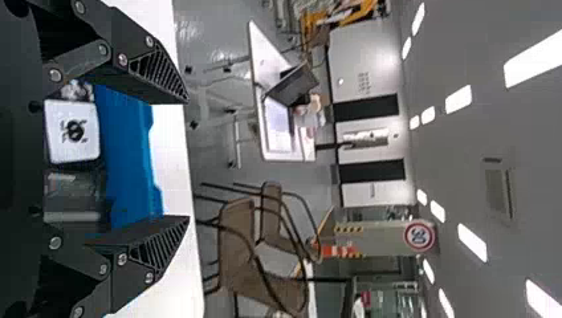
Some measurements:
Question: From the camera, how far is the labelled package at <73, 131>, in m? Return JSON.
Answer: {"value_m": 0.33}

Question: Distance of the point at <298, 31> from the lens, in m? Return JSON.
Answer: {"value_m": 5.68}

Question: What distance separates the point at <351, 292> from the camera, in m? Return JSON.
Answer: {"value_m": 1.74}

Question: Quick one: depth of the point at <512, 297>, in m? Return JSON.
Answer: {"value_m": 3.59}

